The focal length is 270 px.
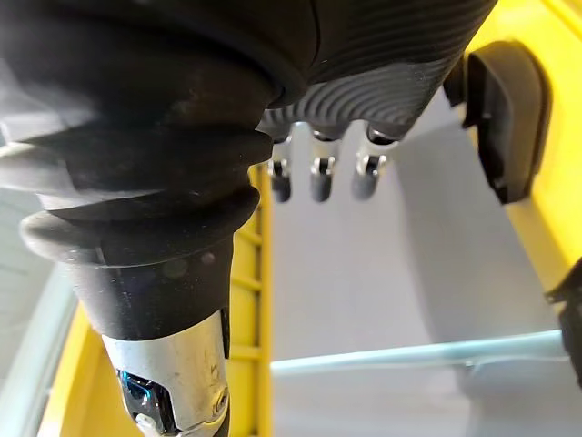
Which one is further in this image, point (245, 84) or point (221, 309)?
point (221, 309)

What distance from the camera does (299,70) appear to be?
64 mm

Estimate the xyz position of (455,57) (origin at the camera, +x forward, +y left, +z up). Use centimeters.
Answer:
(8.0, -5.0, 5.0)

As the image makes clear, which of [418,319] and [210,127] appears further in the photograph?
[418,319]

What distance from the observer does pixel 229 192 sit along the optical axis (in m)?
0.065

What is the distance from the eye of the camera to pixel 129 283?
0.065 meters

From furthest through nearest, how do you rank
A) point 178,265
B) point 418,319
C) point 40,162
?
point 418,319, point 178,265, point 40,162

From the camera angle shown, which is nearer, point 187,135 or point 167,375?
point 187,135

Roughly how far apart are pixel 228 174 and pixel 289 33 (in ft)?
0.101

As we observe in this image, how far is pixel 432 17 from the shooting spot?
0.064m

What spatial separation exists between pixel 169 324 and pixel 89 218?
0.036m

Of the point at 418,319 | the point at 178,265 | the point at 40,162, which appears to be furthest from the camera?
the point at 418,319

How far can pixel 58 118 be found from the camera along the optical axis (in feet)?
0.137

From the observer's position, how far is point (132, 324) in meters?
0.072

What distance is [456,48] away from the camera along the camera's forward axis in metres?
0.074

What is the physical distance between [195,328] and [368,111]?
0.097m

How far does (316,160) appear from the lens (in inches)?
6.70

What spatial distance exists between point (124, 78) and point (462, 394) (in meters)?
0.787

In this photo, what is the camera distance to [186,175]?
54mm

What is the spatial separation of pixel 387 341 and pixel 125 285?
0.781 m

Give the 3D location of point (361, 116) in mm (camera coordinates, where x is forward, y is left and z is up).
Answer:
(108, -30, 45)

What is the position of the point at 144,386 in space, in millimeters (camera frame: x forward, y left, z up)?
(82, 42, -47)

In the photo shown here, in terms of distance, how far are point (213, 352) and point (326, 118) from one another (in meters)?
0.095
